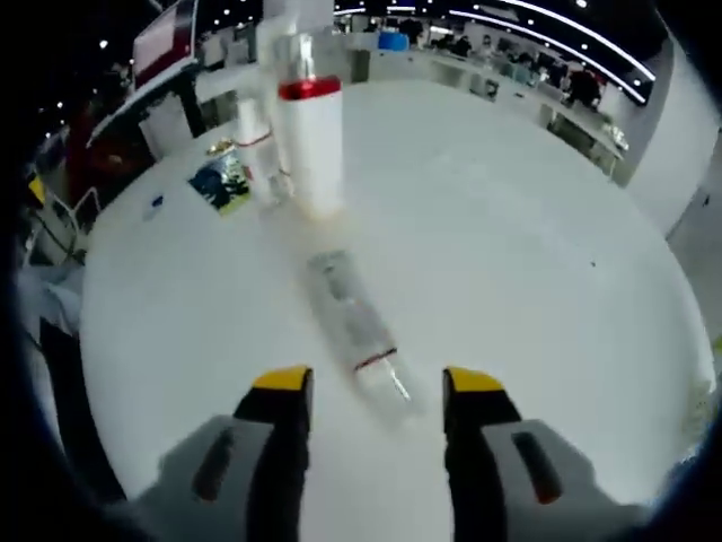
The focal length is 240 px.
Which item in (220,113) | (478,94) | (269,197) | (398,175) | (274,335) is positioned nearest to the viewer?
(274,335)

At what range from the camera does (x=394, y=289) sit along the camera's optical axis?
0.18 m

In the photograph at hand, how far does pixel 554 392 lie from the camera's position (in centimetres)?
13.1

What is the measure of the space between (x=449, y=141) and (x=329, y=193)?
258mm

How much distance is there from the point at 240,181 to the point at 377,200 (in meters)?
0.18

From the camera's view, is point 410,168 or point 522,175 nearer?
point 410,168

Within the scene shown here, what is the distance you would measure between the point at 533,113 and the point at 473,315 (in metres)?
2.17

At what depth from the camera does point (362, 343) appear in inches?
5.44

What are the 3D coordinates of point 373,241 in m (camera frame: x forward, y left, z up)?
(0.205, 0.002, 0.021)

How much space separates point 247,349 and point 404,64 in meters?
2.95

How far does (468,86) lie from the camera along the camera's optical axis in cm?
234.8

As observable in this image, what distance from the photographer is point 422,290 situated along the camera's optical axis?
18.0 centimetres

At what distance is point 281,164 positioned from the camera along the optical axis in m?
0.20

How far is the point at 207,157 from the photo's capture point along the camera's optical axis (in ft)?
0.98

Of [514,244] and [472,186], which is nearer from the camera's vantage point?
[514,244]

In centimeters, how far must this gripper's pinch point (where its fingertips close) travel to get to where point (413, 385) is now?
2.9

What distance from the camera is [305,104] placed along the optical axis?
0.395 ft

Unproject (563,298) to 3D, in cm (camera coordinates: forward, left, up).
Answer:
(18.2, -18.9, -3.4)

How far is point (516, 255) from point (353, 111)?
0.40m

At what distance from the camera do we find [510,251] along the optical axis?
210mm

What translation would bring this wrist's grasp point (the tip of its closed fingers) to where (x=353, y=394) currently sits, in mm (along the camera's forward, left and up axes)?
(6, 25, -27)

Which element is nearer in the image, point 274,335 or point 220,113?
point 274,335

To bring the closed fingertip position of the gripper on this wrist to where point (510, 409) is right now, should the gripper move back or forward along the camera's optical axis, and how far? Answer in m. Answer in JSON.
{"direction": "back", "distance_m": 0.062}

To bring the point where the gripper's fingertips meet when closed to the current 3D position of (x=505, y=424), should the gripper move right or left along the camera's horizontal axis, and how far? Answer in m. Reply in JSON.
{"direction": "right", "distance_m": 0.032}

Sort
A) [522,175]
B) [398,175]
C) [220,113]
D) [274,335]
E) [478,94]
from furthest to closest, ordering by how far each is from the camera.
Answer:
[478,94] → [220,113] → [522,175] → [398,175] → [274,335]

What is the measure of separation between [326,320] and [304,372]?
67 mm

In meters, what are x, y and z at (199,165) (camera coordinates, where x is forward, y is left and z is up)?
(0.285, 0.293, 0.165)
